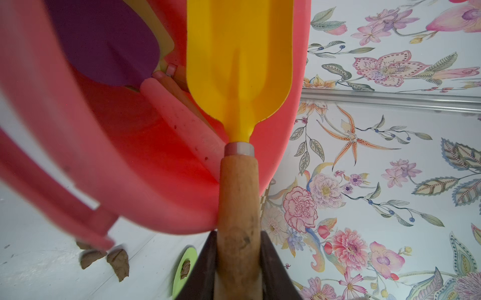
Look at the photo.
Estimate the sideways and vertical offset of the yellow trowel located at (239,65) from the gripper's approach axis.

0.1cm right, then 8.3cm up.

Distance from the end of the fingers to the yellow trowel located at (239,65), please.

About 9.8cm.

